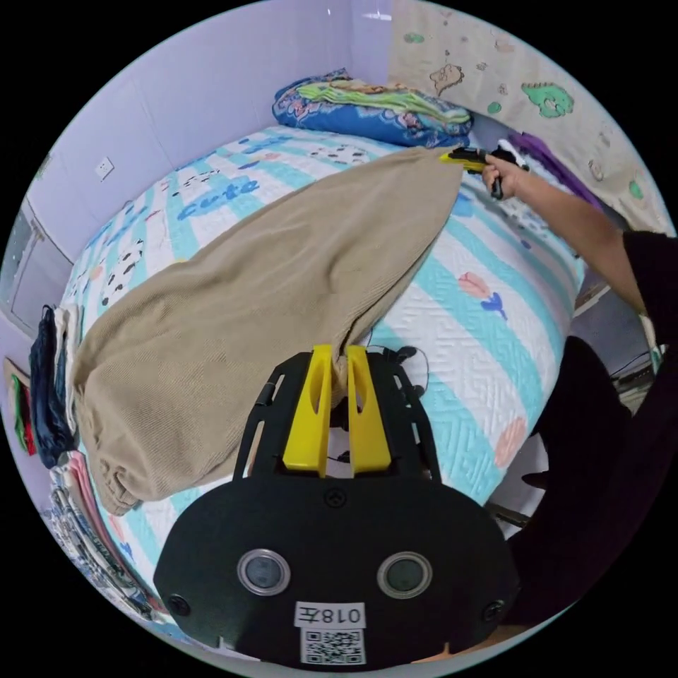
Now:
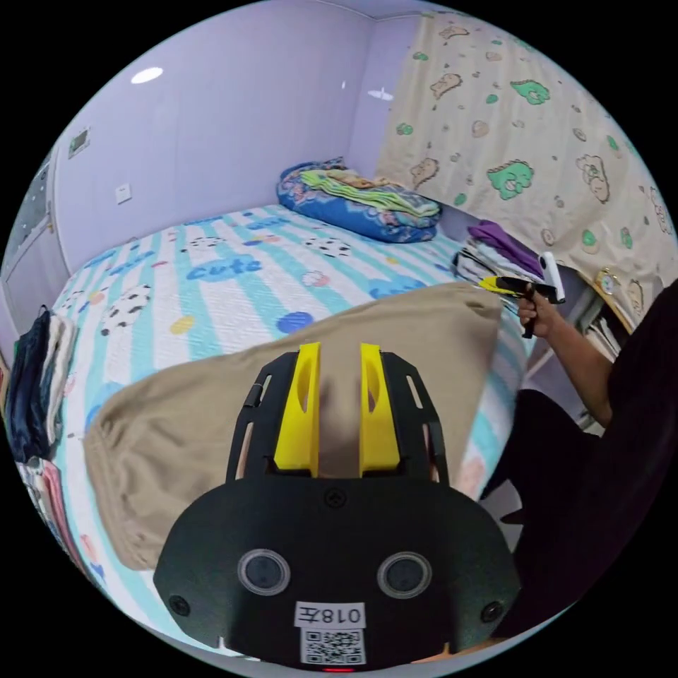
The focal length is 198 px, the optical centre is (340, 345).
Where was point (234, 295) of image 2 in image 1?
[226, 222]
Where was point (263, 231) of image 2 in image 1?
[261, 151]
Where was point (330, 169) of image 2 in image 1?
[332, 80]
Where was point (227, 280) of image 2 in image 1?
[218, 208]
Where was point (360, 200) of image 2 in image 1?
[373, 104]
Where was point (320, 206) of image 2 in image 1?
[326, 116]
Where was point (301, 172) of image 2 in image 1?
[299, 88]
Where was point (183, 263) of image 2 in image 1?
[175, 206]
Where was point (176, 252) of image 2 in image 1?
[169, 198]
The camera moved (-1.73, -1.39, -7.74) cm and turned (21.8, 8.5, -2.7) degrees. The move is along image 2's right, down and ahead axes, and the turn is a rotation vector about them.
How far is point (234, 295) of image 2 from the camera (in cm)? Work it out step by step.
Match in image 1: (226, 222)
Lens distortion: too large to triangulate
Estimated depth ≈ 44.5 cm
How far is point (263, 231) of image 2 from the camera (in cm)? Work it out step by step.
Match in image 1: (261, 151)
Lens distortion: too large to triangulate
Estimated depth ≈ 81.8 cm
